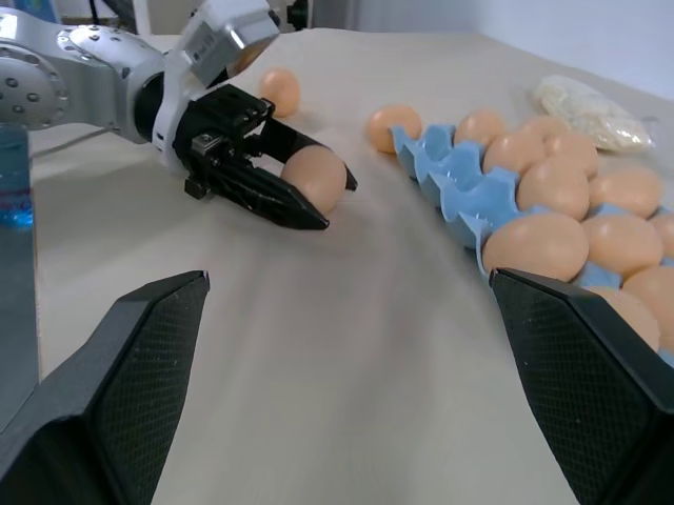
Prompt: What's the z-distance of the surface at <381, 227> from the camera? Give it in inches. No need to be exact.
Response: 11 inches

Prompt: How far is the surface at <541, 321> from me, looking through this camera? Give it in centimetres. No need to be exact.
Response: 8 centimetres

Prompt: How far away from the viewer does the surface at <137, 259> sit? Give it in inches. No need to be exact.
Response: 9 inches

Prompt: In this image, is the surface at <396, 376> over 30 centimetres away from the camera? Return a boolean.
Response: false

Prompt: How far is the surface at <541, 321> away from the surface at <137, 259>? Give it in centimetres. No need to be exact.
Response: 21 centimetres

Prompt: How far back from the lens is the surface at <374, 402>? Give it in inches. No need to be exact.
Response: 7 inches

